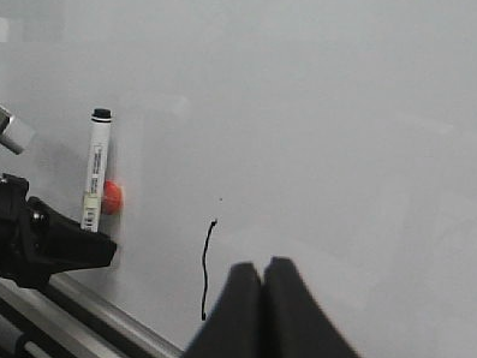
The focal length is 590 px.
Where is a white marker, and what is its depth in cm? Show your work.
Pixel: (101, 115)
Opposite edges: (90, 231), (102, 110)
Apparent size = sqrt((102 - 90)**2 + (231 - 110)**2) = 122 px
Actual size ~ 10.0 cm
Distance = focal length * actual size / apparent size = 590 * 10.0 / 122 = 48.4 cm
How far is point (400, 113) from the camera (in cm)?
32.8
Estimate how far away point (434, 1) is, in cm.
30.6
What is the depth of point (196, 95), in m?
0.424
